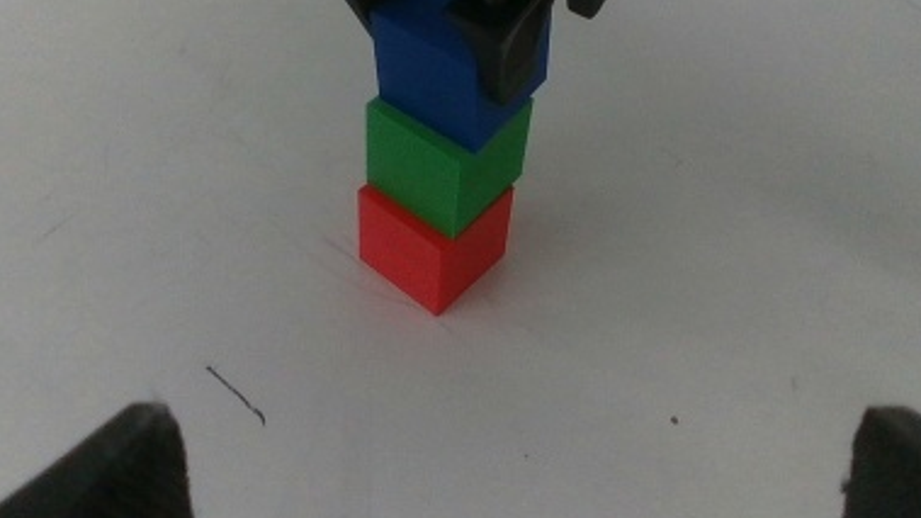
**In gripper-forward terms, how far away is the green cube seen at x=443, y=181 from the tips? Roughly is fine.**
Something like 31 cm.

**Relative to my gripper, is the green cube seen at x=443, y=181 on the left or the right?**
Easy: left.

